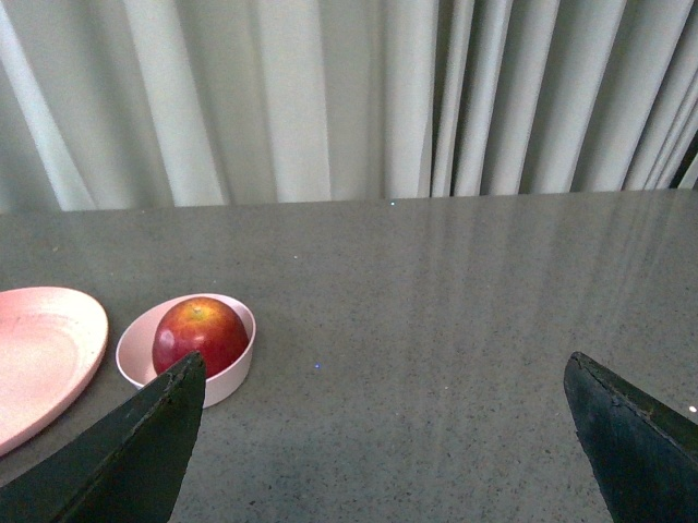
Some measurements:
Prompt: The bowl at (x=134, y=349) sits on which side of the fingers, left or right?
Response: left

Prompt: The apple sits on which side of the fingers, left or right?
Response: left

Prompt: Quick check: fingertips to the apple, along the approach axis, how far?
Response: 209 millimetres

Prompt: How far ahead along the tool axis is the bowl from the TCP?
Response: 222 millimetres

